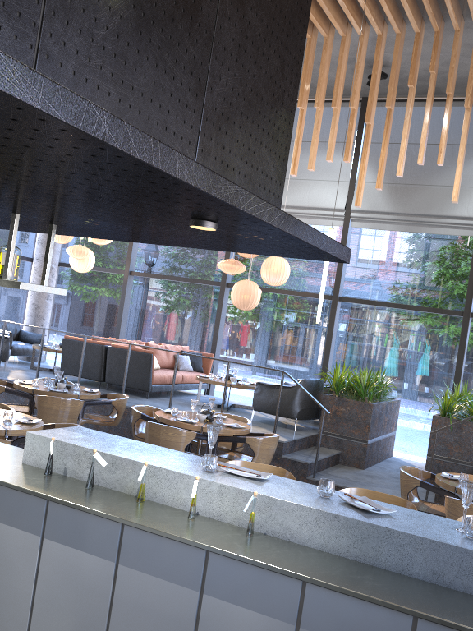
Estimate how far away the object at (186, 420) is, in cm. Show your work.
Endpoints: (170, 420), (198, 419)
Physical size ≈ 30.5 cm
Size in pixels = √((198 - 170)² + (420 - 419)²) = 28 px
Focal length ≈ 730 px
Depth = focal length × physical size / size in pixels = 730 × 30.5 / 28 = 795.2 cm
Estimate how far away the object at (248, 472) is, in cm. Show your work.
Endpoints: (217, 464), (271, 476)
Physical size ≈ 29.3 cm
Size in pixels = √((271 - 217)² + (476 - 464)²) = 55 px
Depth = focal length × physical size / size in pixels = 730 × 29.3 / 55 = 388.9 cm
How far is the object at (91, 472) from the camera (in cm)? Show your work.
Endpoints: (96, 450), (88, 489)
Physical size ≈ 21.3 cm
Size in pixels = √((96 - 88)² + (489 - 450)²) = 40 px
Depth = focal length × physical size / size in pixels = 730 × 21.3 / 40 = 388.7 cm
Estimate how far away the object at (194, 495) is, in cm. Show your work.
Endpoints: (198, 476), (192, 519)
Physical size ≈ 20.9 cm
Size in pixels = √((198 - 192)² + (519 - 476)²) = 43 px
Depth = focal length × physical size / size in pixels = 730 × 20.9 / 43 = 354.8 cm
